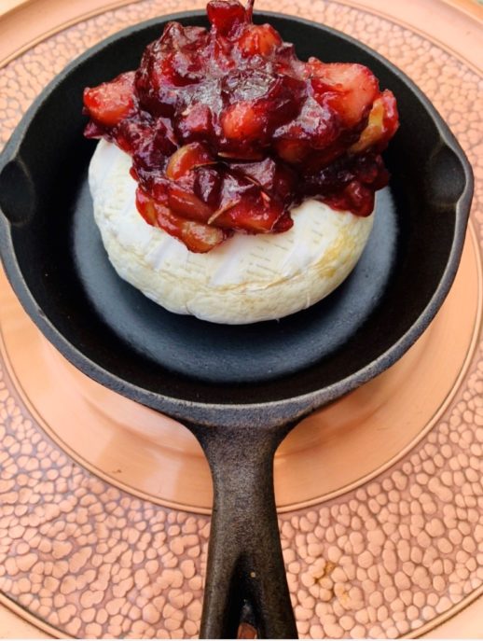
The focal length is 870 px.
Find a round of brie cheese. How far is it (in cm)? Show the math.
Position in the image: (231, 263)
Edge pixels: (100, 229), (343, 277)
Apparent size = √((343 − 100)² + (277 − 229)²) = 248 px
Physical size ≈ 9.5 cm
Distance = focal length × physical size / apparent size = 870 × 9.5 / 248 = 33.3 cm
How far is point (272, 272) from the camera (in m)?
0.327
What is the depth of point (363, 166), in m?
0.334
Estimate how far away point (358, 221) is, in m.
0.341
